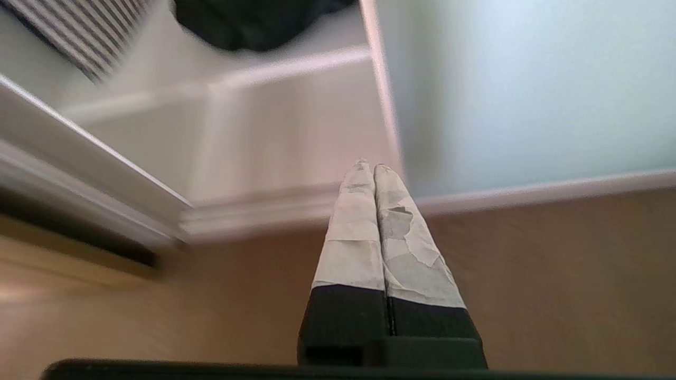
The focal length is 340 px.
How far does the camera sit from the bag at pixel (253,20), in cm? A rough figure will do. Estimated at 53 cm.
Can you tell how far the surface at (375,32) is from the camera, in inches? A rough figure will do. 17 in from the camera.
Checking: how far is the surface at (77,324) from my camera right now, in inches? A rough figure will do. Somewhere near 43 in.
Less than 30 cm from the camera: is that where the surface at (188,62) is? No
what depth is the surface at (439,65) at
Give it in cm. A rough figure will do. That's 51 cm.
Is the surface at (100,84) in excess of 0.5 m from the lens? Yes
